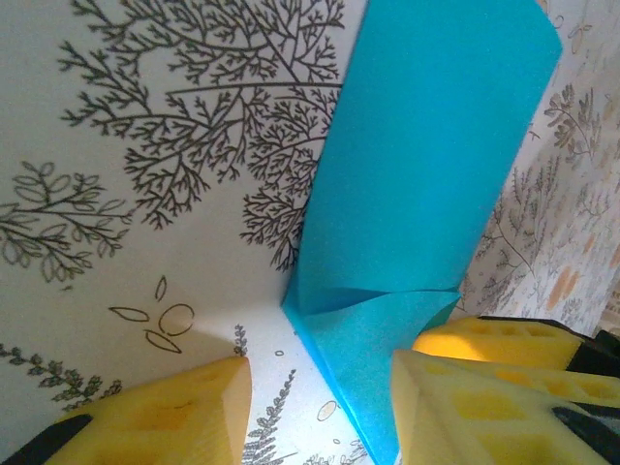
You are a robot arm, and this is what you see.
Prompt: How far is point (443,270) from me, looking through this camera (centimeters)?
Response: approximately 14.2 centimeters

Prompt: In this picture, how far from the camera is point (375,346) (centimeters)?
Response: approximately 12.6 centimeters

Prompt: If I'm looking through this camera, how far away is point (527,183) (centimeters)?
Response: approximately 17.5 centimeters

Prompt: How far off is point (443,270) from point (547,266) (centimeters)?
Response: approximately 15.7 centimeters

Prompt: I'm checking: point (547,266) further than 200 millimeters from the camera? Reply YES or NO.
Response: YES

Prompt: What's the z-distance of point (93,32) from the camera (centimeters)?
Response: approximately 5.1 centimeters

